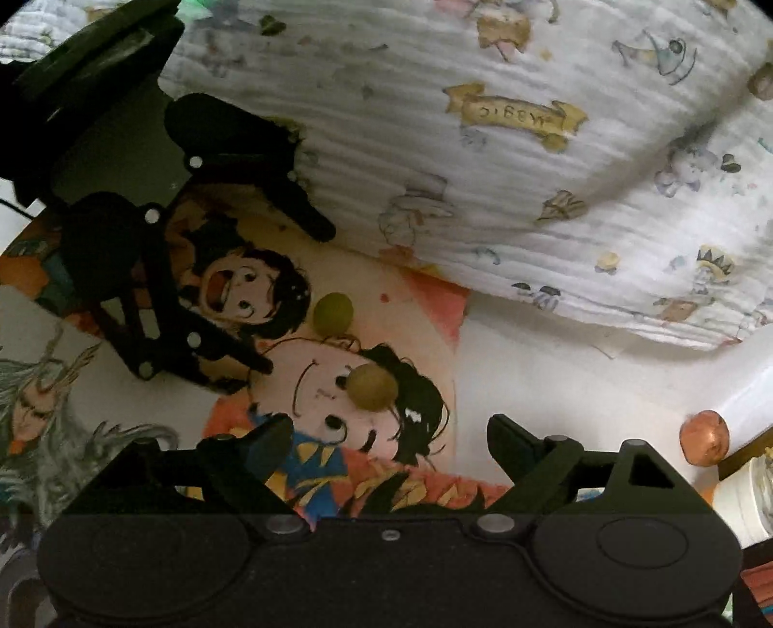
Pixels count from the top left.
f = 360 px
The green fruit at (x=332, y=312) is approximately 0.028 meters in width.
Width-wise, the brownish fruit at (x=373, y=386) comes in at 0.032 meters.
Along the camera's viewing axis, the green fruit at (x=332, y=312) is 0.240 meters out.
